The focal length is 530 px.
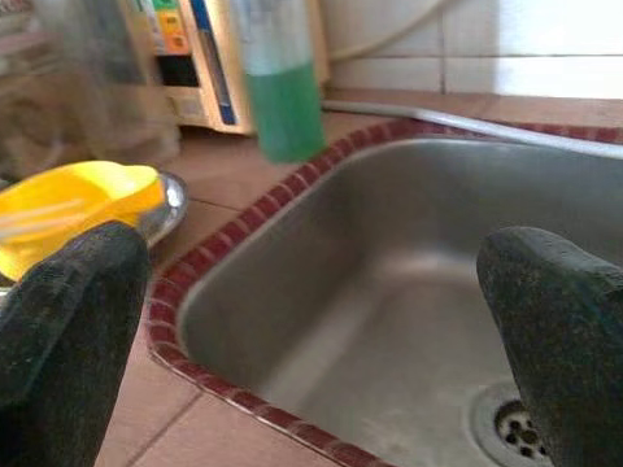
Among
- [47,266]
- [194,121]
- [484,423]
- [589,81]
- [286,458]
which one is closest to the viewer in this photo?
[47,266]

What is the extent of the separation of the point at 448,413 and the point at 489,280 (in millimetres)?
344

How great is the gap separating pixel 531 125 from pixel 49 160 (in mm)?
446

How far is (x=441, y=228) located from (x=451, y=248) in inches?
0.85

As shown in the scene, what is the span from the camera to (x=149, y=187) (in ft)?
1.100

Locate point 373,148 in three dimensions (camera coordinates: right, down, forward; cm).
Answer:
(5.7, -7.9, 48.7)

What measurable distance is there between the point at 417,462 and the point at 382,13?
42.1 centimetres

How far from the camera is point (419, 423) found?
0.409m

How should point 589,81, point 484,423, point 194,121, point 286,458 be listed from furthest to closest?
point 194,121 → point 589,81 → point 484,423 → point 286,458

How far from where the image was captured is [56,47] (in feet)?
1.504

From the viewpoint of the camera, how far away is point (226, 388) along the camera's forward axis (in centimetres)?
25.5

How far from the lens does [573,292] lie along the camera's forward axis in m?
0.076

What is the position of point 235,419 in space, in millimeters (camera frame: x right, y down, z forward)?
(-35, 84, 237)

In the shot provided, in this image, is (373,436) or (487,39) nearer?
(373,436)

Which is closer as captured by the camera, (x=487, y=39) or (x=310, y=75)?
(x=310, y=75)

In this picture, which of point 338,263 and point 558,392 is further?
point 338,263

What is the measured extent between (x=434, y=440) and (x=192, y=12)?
0.397 m

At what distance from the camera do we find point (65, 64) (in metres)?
0.466

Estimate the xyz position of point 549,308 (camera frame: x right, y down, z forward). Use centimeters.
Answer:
(3.6, 1.1, 8.1)

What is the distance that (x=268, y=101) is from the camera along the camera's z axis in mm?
431

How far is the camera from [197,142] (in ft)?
1.773

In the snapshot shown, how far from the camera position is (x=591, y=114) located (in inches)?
17.41

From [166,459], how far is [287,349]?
0.732 feet
